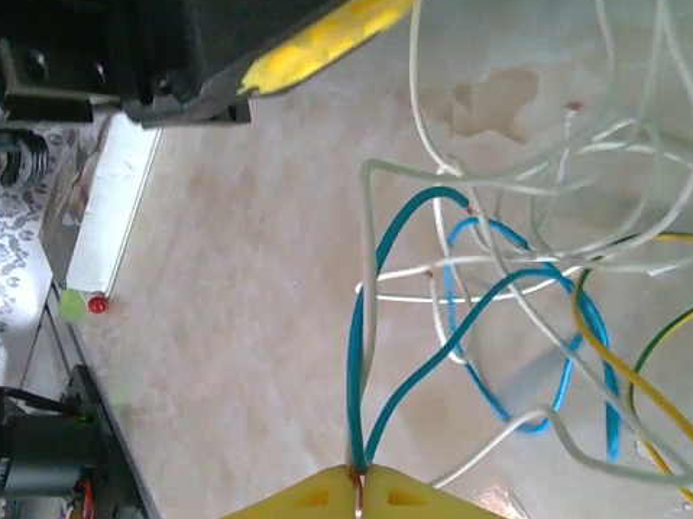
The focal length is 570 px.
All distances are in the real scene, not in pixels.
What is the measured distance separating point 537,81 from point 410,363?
0.11m

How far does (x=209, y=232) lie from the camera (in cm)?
37.6

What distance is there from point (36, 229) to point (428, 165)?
0.60m

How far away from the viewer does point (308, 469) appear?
24.4cm

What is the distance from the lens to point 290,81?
0.502 feet

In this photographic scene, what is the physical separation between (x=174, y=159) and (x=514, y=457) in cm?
36.8

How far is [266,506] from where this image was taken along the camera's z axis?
7.5 centimetres

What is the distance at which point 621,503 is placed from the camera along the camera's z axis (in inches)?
5.67

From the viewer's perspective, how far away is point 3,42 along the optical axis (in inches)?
4.18

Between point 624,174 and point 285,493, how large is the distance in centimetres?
13.6

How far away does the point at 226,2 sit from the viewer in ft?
0.39

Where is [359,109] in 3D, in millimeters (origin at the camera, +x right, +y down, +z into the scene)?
(6, -71, 274)

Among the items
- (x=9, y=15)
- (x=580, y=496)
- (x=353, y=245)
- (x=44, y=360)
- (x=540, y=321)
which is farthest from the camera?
(x=44, y=360)

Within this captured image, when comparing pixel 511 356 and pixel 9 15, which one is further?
pixel 511 356

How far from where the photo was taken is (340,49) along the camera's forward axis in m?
0.15

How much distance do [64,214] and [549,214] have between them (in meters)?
0.48

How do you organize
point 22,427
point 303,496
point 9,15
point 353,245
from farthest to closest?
point 22,427
point 353,245
point 9,15
point 303,496

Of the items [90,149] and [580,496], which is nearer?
[580,496]

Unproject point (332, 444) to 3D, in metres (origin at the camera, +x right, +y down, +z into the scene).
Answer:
(-0.006, 0.078, 0.236)

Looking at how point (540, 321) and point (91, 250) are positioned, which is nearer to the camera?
point (540, 321)

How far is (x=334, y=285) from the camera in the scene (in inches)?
10.20

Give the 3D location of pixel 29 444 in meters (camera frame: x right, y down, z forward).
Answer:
(-0.228, 0.133, 0.403)

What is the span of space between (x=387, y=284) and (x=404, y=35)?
0.376ft
